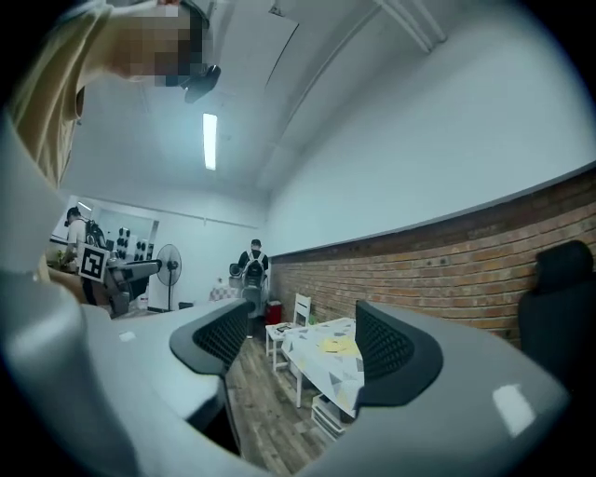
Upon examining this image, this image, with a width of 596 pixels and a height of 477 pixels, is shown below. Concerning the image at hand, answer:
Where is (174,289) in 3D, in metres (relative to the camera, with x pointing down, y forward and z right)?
(1.117, 2.089, -2.454)

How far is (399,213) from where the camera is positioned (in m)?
0.74

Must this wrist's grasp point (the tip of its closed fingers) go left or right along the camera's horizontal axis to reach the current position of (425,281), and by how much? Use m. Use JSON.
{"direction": "right", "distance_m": 0.752}

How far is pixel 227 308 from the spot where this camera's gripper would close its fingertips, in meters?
0.05

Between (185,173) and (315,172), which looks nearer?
(315,172)

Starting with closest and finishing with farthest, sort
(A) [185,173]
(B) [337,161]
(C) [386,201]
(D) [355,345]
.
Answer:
(D) [355,345], (C) [386,201], (B) [337,161], (A) [185,173]

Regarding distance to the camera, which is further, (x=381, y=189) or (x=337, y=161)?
(x=337, y=161)

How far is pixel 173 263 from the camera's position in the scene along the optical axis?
2.15 metres

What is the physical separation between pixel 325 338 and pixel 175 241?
315.2 centimetres

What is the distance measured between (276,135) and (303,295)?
248.3cm

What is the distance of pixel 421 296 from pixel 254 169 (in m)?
3.26

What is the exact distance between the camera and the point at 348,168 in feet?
3.89

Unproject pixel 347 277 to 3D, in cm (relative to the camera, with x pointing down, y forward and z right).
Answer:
(40.6, 119.8, 43.5)

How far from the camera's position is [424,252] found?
0.68 m

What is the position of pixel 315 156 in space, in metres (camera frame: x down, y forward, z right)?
(-1.054, 1.787, 0.213)

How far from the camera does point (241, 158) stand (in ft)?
8.12

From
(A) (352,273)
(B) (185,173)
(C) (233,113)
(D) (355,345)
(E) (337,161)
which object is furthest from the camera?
(B) (185,173)

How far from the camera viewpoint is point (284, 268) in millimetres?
2470

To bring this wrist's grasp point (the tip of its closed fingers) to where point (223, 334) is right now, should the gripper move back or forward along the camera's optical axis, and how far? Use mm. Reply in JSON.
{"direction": "back", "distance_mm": 44}

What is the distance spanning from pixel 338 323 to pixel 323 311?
0.43 metres

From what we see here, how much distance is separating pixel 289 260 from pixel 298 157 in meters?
1.81

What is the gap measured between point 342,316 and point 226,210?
3044 millimetres

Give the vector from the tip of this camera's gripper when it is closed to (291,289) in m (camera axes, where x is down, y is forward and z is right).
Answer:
(0.847, 2.011, -0.132)

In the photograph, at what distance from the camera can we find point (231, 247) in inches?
113.17

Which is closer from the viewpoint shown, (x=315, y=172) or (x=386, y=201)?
(x=386, y=201)

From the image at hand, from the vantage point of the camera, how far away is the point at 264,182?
10.357 ft

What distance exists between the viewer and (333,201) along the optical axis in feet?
4.34
